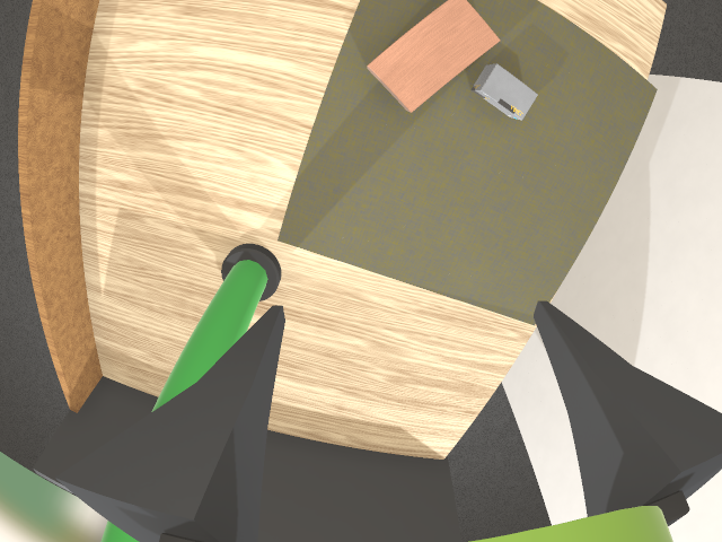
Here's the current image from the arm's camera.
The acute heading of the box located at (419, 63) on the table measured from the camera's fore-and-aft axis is 46 deg.
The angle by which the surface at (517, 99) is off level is 0 deg.
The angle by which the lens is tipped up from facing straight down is 28 deg.
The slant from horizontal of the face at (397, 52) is 0 deg.
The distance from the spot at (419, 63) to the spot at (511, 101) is 4.8 in.
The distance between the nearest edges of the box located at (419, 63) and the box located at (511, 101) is 0.8 in.
